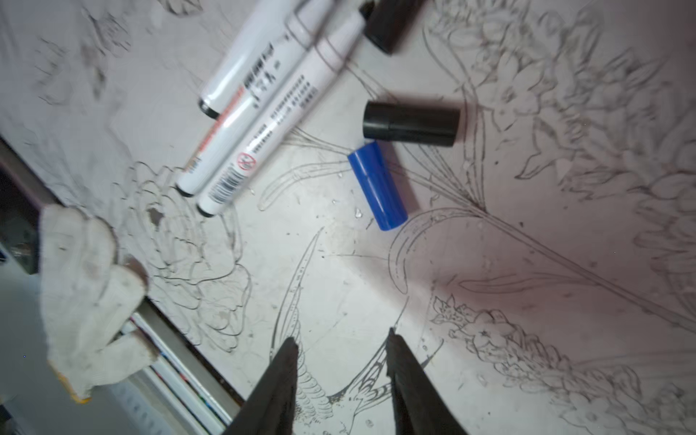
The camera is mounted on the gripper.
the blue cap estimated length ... 3 centimetres.
